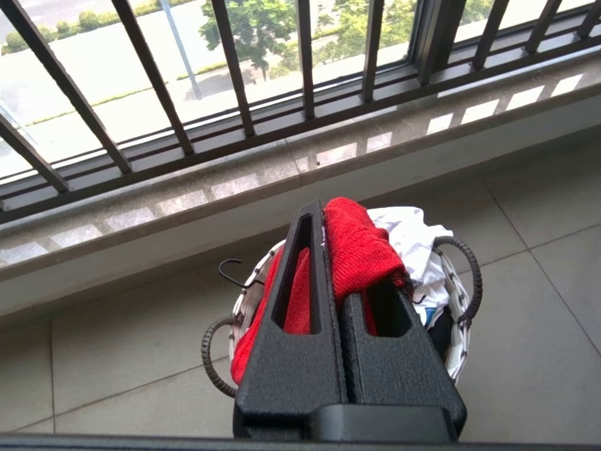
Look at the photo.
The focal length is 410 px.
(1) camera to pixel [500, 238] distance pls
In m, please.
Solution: 1.021 m
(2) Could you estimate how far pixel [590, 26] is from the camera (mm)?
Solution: 855 mm
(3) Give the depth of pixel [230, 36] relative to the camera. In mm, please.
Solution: 621 mm
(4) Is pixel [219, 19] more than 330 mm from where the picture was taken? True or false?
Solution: true
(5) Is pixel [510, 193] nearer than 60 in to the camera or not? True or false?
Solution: true
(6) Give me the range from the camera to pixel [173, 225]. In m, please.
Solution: 0.814 m
